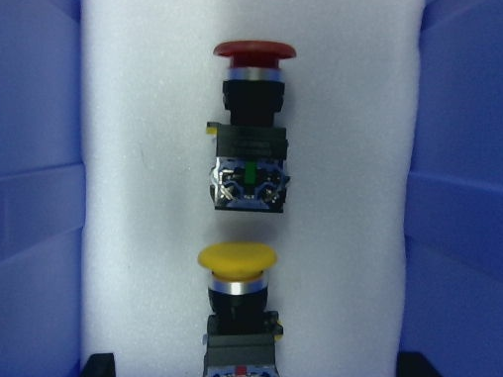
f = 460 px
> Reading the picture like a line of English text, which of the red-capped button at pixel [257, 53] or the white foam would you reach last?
the red-capped button
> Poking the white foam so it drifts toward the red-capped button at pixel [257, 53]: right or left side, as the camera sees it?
left
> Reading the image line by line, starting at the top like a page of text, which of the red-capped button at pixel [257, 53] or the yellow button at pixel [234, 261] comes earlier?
the red-capped button
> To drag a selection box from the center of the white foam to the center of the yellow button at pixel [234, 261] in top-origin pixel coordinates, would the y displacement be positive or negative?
positive
